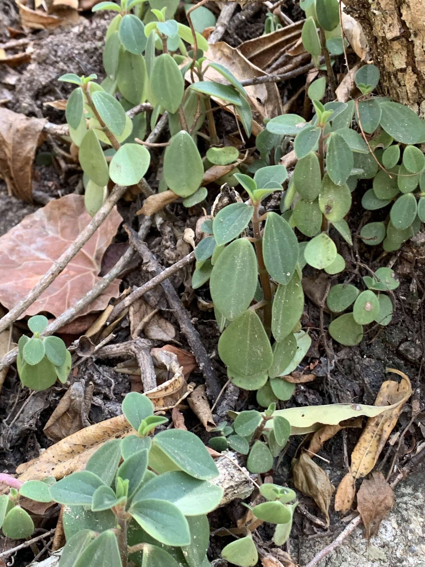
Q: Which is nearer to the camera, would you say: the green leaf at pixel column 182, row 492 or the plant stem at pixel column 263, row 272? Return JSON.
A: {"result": "green leaf"}
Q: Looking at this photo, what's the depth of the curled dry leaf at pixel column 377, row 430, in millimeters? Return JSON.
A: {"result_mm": 361}
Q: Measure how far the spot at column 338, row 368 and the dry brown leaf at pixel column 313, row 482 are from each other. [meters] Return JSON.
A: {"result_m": 0.064}
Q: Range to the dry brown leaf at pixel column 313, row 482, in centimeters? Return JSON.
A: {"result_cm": 34.5}
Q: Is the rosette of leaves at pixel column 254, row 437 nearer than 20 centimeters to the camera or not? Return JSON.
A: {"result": false}
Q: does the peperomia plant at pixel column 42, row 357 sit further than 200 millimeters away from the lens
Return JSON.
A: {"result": true}
